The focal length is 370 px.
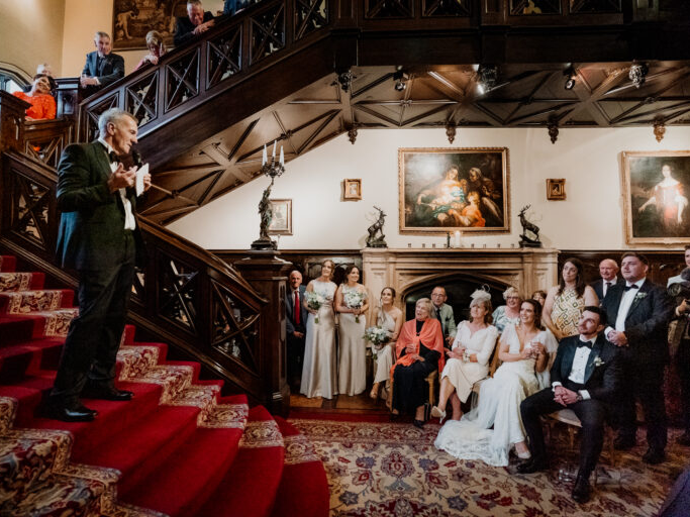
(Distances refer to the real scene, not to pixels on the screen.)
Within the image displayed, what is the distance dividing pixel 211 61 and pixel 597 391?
5352 millimetres

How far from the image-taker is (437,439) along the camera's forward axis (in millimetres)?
3462

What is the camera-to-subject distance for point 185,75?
4.48m

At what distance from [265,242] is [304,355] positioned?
2.02 metres

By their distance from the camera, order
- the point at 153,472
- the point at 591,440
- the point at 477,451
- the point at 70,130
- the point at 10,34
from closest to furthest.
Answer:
the point at 153,472 < the point at 591,440 < the point at 477,451 < the point at 70,130 < the point at 10,34

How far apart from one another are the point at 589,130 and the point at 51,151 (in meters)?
8.39

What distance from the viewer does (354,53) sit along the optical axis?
4403 mm

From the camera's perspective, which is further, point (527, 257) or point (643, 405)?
point (527, 257)

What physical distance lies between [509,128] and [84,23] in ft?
28.9

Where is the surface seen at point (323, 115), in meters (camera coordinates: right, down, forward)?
(-0.35, -2.32, 5.91)

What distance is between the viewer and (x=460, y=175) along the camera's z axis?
22.5 ft

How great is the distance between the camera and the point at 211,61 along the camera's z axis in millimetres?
4544

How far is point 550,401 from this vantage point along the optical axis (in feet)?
10.2

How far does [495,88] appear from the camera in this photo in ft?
17.5

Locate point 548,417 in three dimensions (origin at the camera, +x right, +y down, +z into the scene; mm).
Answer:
(1762, 1382, 3200)

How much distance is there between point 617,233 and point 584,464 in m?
5.49

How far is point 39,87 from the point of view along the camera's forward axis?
14.1 ft

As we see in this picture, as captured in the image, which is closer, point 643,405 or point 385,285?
point 643,405

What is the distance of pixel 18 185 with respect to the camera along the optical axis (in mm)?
3156

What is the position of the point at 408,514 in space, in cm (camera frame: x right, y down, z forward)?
(42, 169, 242)

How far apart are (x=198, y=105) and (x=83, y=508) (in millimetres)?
4162

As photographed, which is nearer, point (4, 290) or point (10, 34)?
point (4, 290)

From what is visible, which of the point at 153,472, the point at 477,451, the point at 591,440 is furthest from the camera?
the point at 477,451
